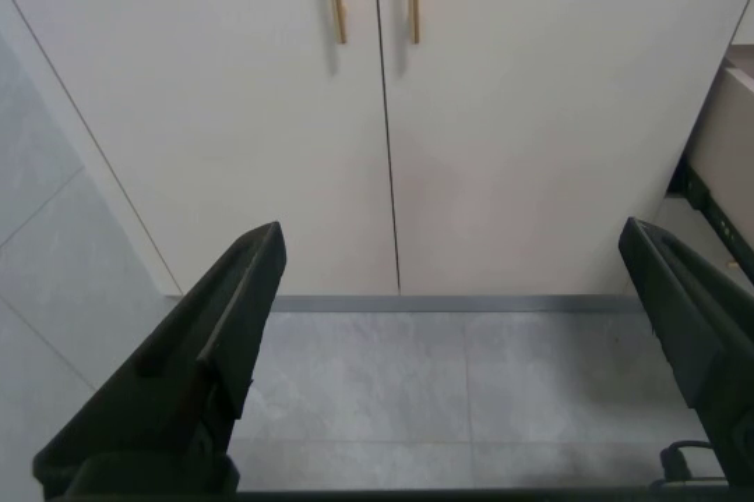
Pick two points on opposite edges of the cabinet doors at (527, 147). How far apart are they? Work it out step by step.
Real size ≈ 40.3 cm
Opposite edges: (390, 147), (683, 147)
Size in pixels = 683 − 390 = 293 px
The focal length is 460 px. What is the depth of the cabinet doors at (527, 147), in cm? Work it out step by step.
Distance from the camera = focal length × real size ÷ size in pixels = 460 × 40.3 ÷ 293 = 63.3 cm
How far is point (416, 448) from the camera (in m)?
0.76
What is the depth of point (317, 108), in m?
0.58
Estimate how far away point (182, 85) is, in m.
0.56
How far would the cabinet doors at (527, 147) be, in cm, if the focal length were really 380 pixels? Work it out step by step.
Distance from the camera = focal length × real size ÷ size in pixels = 380 × 40.3 ÷ 293 = 52.3 cm
